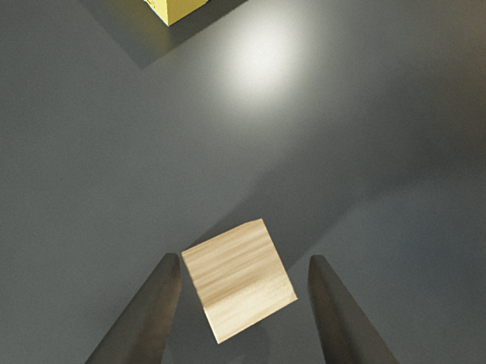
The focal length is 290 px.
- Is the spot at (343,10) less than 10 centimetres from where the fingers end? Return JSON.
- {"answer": false}
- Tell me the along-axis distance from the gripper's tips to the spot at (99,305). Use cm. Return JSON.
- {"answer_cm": 0.7}
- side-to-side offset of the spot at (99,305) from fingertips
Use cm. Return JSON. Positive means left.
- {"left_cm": 6.4}
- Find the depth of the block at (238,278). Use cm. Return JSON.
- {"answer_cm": 10.6}
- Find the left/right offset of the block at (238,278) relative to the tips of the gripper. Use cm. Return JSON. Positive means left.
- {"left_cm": 0.2}
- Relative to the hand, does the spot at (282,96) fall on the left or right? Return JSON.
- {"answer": "right"}
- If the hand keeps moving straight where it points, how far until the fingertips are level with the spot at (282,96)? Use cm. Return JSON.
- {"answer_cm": 8.1}
